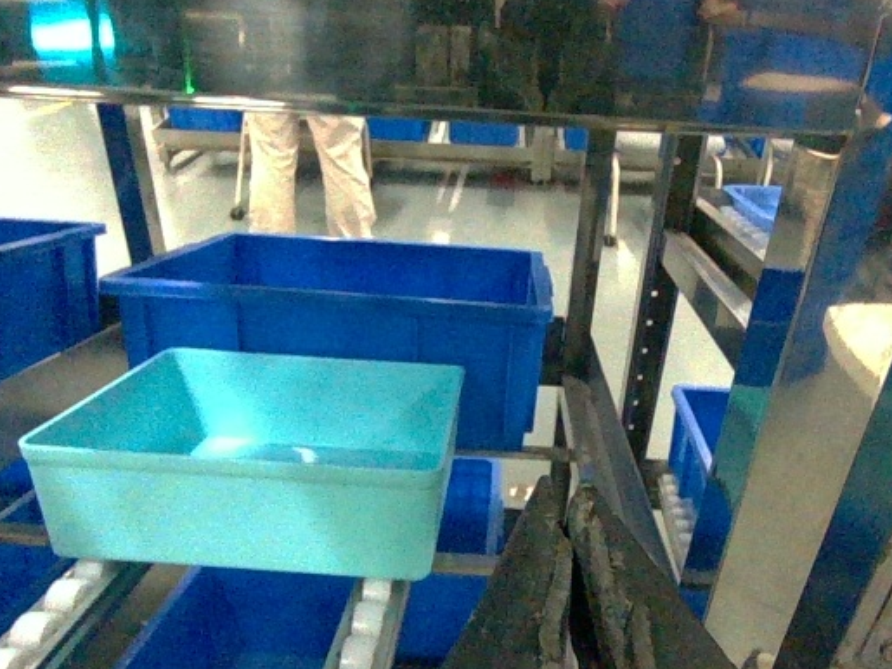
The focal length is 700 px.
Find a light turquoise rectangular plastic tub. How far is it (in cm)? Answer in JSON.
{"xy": [257, 435], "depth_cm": 75.6}
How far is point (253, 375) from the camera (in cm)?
73.6
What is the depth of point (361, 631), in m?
0.50
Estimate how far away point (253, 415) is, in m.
0.75
